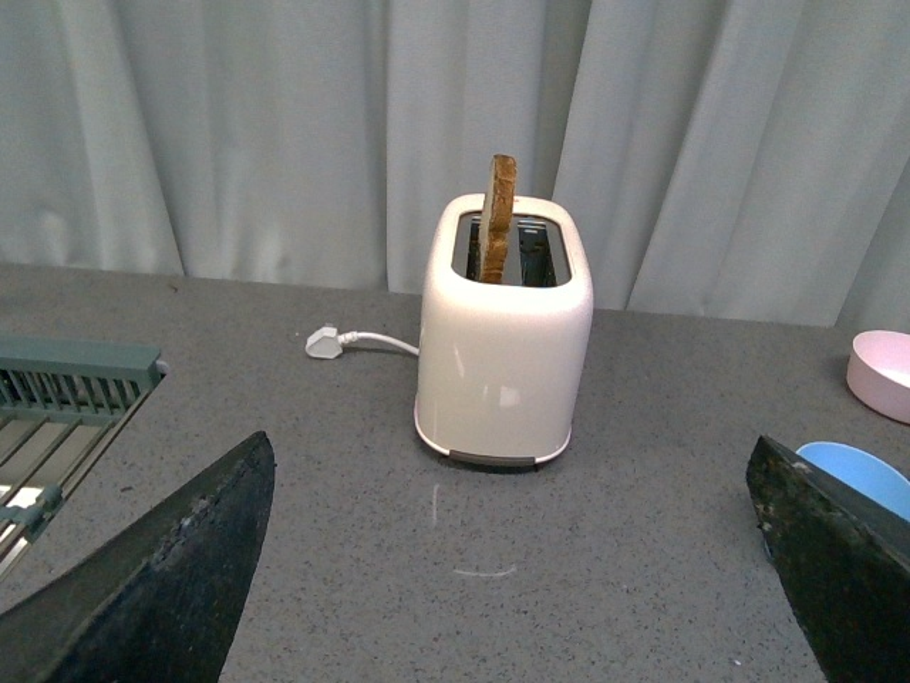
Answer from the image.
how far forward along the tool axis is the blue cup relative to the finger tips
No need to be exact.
roughly 22 cm
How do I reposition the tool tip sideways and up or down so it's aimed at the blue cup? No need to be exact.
28 cm right; 20 cm down
